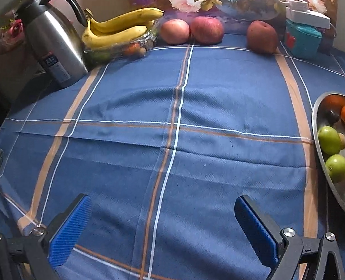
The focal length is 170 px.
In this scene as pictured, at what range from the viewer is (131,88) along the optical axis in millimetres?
314

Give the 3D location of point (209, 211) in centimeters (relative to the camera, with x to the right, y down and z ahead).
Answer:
(4.4, 8.4, 18.9)

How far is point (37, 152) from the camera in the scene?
0.928 feet

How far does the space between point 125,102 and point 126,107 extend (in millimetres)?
11

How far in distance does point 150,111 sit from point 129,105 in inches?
1.83

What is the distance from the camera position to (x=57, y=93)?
37.3cm

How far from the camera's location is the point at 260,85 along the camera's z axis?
0.869ft

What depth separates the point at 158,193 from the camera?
20.9 cm

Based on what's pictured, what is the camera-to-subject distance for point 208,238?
0.171 m

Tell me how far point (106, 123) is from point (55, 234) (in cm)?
24.2

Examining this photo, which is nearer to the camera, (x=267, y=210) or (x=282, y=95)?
(x=267, y=210)

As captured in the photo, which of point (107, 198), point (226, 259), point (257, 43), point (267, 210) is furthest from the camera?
point (257, 43)

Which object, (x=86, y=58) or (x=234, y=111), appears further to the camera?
(x=86, y=58)

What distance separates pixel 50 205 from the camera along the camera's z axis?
0.717 ft

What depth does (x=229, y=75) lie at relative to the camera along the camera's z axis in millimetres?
290

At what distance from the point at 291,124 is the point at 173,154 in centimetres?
19.0

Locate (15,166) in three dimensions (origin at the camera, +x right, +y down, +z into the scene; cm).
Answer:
(-37.0, 6.0, 27.7)

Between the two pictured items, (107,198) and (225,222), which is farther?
(107,198)

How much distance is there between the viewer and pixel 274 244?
2.35 inches

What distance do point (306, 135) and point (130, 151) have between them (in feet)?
0.895

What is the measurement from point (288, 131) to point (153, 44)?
1.141ft

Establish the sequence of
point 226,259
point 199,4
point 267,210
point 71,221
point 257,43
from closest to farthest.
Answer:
point 71,221 → point 226,259 → point 267,210 → point 257,43 → point 199,4

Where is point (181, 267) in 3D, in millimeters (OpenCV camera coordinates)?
(12, 145, 157)
